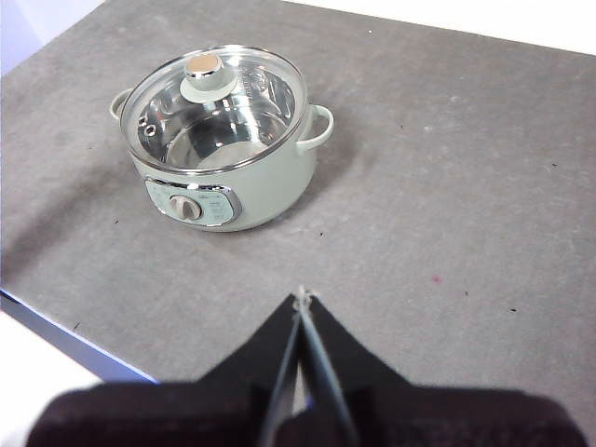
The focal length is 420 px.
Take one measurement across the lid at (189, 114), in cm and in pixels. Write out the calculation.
True size ≈ 23.2 cm
Endpoints: (121, 127), (306, 93)
Size in the image = sqrt((306 - 121)^2 + (127 - 93)^2) = 188 px
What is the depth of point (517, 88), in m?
0.682
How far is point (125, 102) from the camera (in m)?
0.535
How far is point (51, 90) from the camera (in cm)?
79.3
